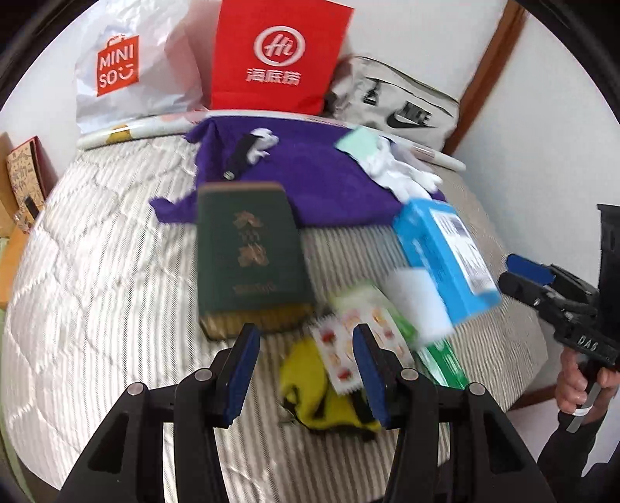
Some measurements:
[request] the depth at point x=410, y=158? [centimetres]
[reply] The camera is 37 centimetres from point x=410, y=158.
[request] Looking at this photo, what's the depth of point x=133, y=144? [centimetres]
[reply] Its depth is about 28 centimetres.
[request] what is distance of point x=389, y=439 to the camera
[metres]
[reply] The depth is 0.17 metres.
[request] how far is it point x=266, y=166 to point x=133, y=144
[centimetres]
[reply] Estimated: 25 centimetres.
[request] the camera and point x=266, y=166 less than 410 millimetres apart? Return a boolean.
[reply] True
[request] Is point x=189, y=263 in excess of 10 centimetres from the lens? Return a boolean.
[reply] True
